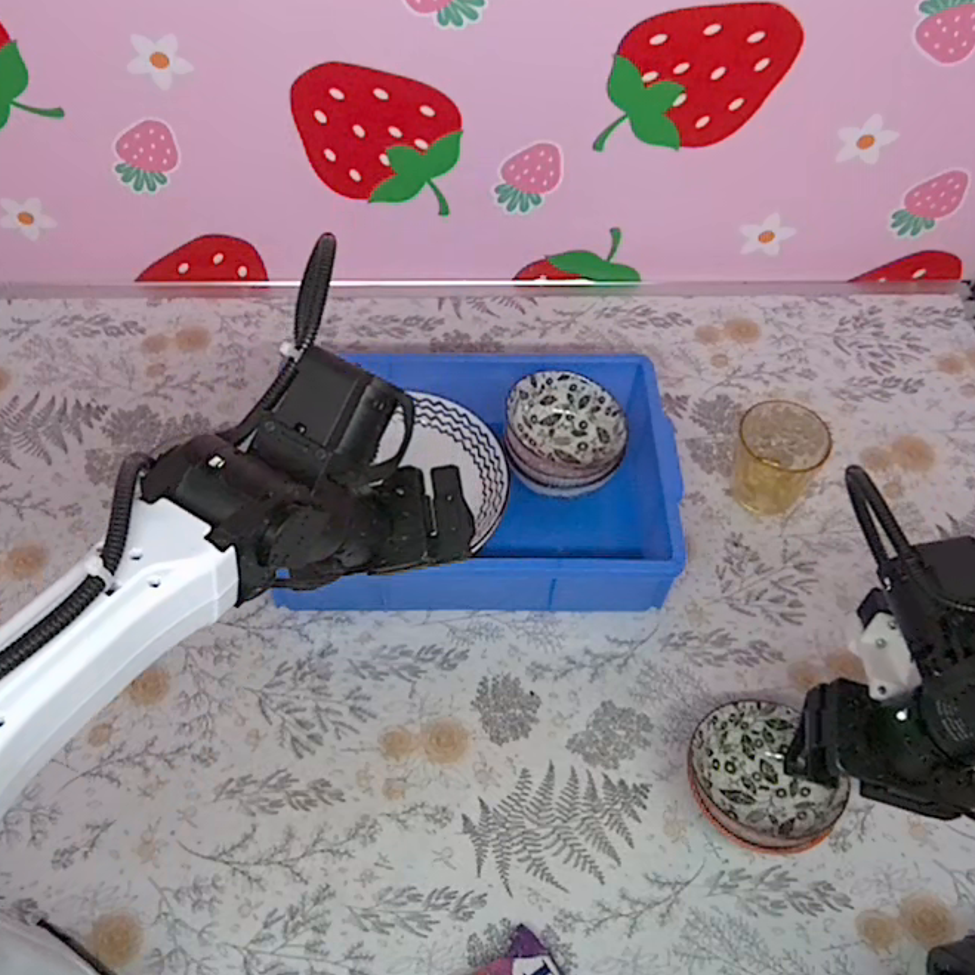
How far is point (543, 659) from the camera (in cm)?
95.6
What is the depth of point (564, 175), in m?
1.164
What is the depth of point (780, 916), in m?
0.821
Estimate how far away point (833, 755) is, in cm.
71.2
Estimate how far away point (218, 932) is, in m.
0.817
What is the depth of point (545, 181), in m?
1.172
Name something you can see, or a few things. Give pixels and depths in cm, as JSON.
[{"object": "black leaf pattern pink bowl", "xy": [567, 432], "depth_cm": 105.3}, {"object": "amber glass cup", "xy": [776, 440], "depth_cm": 105.7}]
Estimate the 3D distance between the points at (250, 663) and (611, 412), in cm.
40.6
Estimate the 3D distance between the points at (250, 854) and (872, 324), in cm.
86.0
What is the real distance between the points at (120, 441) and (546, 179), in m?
0.531
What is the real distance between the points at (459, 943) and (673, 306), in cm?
71.1
